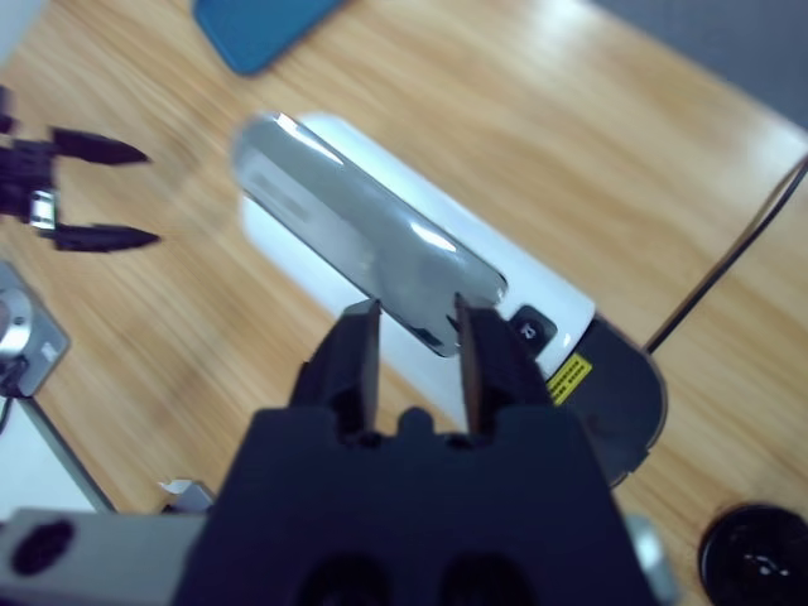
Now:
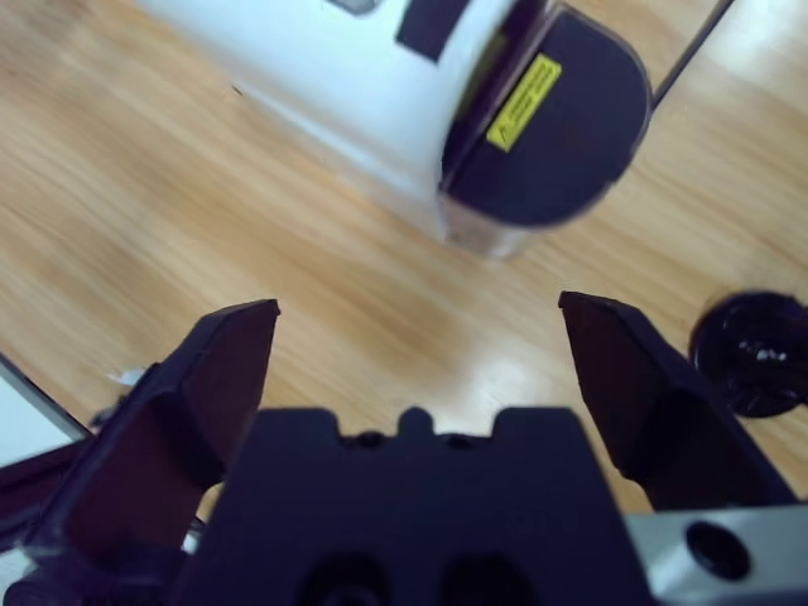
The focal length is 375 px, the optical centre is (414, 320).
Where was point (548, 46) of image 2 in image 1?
[582, 347]
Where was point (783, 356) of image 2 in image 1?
[785, 572]
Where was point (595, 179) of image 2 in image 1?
[614, 462]
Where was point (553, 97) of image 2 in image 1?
[583, 389]
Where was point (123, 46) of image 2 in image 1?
[226, 200]
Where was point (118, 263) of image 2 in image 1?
[188, 381]
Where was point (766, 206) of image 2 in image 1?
[778, 424]
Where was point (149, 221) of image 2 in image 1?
[223, 350]
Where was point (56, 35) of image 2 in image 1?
[168, 177]
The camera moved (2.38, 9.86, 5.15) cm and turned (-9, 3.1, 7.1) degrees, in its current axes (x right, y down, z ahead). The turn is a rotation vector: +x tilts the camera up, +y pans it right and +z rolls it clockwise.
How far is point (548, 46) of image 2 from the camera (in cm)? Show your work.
Match in image 1: (582, 347)
Lens distortion: small
Without the rotation = (582, 347) rotated by (9, -3.1, -7.1) degrees = (557, 269)
Shift in y = 269 − 46 = 223 px
Pixels from centre = 269 − 320 = -51 px
Depth = (focal length × move down − pixels from centre × move ahead) / shift = (375 × 9.86 − (-51) × 5.15) / 223 = (3697.5 − (-262.65)) / 223 = 3960.15 / 223 = 17.8 cm
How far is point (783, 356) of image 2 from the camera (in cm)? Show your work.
Match in image 1: (785, 572)
Lens distortion: too large to triangulate
Depth ≈ 30.9 cm
